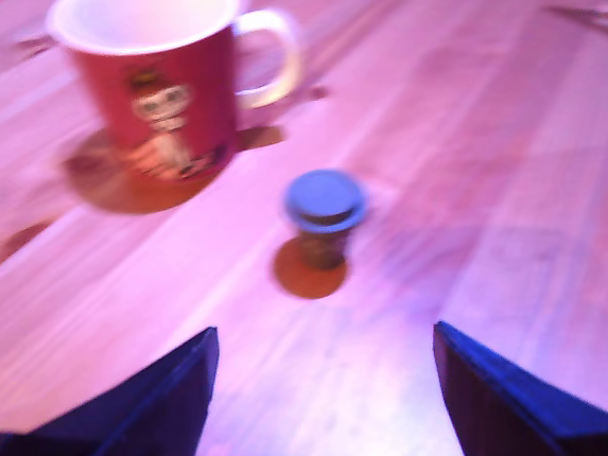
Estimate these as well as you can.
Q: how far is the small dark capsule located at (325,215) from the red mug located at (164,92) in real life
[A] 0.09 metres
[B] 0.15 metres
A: [A]
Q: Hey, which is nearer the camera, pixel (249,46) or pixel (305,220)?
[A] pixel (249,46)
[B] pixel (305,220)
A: [B]
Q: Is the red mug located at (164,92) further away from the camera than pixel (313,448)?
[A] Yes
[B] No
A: [A]
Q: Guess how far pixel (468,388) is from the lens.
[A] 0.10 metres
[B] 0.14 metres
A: [A]
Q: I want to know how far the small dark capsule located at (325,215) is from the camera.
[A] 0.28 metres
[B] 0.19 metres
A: [B]
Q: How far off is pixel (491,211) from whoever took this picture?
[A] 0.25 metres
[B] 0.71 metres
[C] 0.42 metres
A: [A]
